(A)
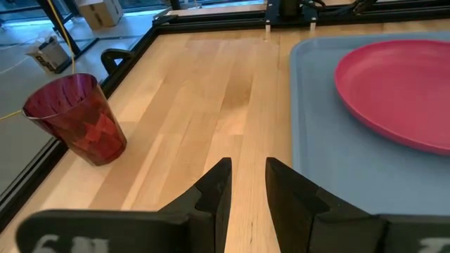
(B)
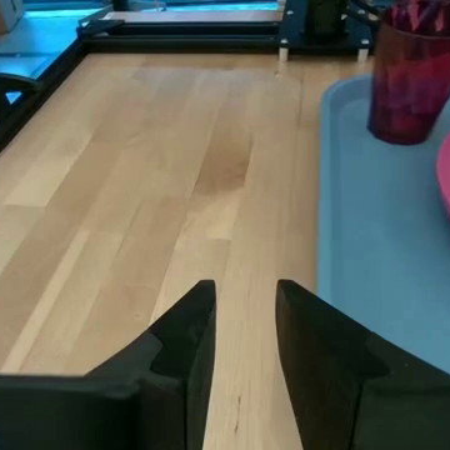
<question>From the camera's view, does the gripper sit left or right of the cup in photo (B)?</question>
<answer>left</answer>
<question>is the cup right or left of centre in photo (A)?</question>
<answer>left</answer>
